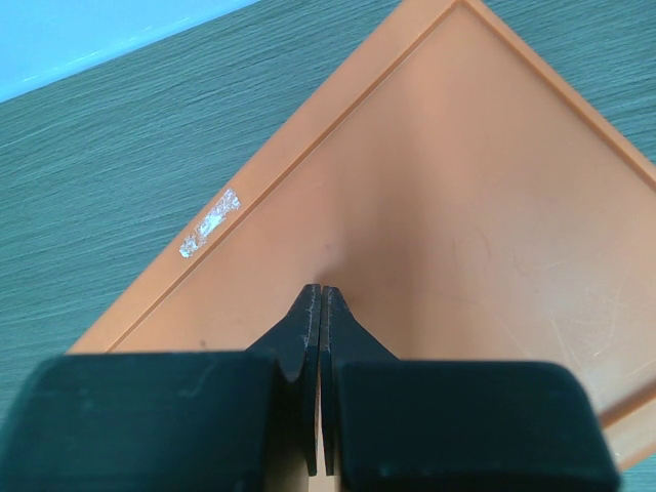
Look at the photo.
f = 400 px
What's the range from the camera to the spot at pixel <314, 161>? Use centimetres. 17.0 cm.
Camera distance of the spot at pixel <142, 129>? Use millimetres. 326 mm.
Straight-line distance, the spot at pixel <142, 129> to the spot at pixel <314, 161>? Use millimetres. 222 mm.
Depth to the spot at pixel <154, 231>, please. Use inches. 12.9 in.
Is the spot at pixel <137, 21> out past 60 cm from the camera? No.
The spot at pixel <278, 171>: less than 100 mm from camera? No.
